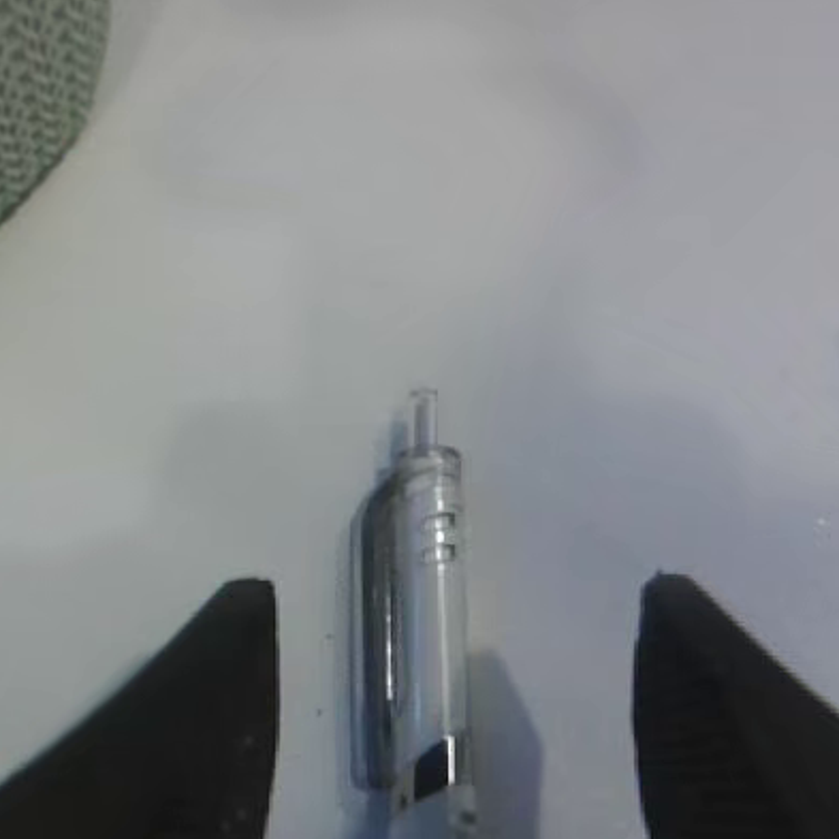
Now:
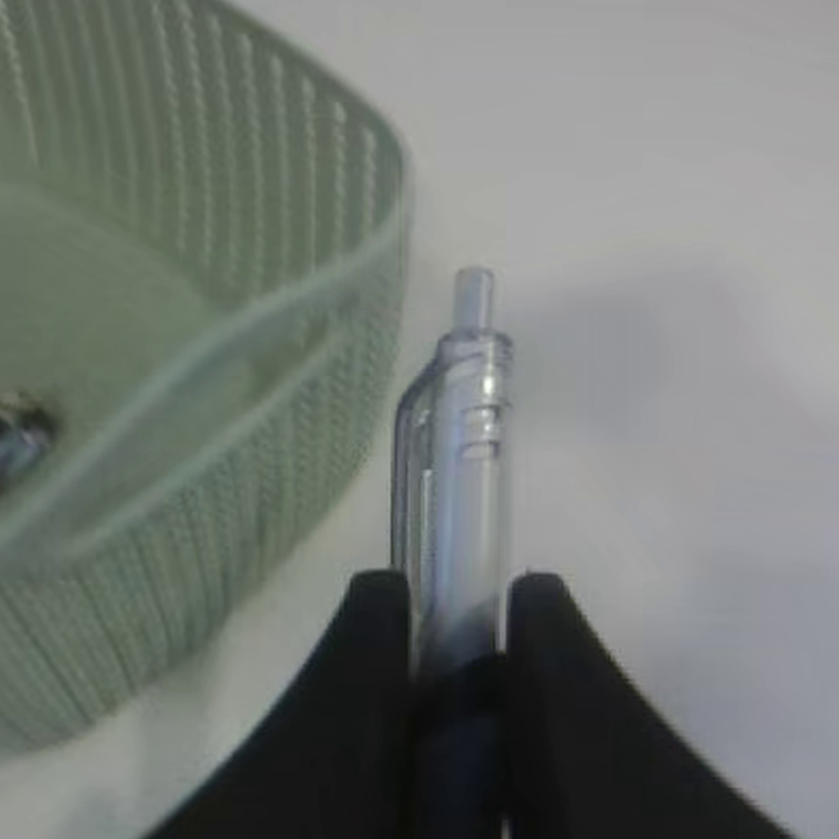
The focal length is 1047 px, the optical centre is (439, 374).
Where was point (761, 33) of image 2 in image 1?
out of view
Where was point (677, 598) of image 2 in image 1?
[538, 185]
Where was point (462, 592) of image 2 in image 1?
moved
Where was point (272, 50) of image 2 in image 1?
out of view
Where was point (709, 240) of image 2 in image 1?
out of view
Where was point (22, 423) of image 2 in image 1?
out of view
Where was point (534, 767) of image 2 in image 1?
on the gripper
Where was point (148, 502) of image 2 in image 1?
out of view
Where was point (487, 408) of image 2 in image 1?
moved
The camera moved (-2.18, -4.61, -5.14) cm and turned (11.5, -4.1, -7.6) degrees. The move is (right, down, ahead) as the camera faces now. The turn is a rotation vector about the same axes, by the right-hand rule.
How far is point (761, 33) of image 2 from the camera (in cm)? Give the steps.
In image 1: out of view, so can't triangulate
Depth ≈ 41.2 cm
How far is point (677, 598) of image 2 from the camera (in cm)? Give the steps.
In image 1: (538, 185)
Lens distortion: small
With the camera's turn undone = (538, 185) rotated by (-11.5, 4.1, 7.6) degrees = (622, 415)
Disparity in y = 415 - 598 = -183 px
Pixels from centre = 415 - 374 = 41 px
Depth = (focal length × move down - pixels from centre × move ahead) / disparity = (1047 × (-4.61) - 41 × (-5.14)) / (-183) = (-4826.67 - (-210.74)) / (-183) = -4615.93 / (-183) = 25.2 cm
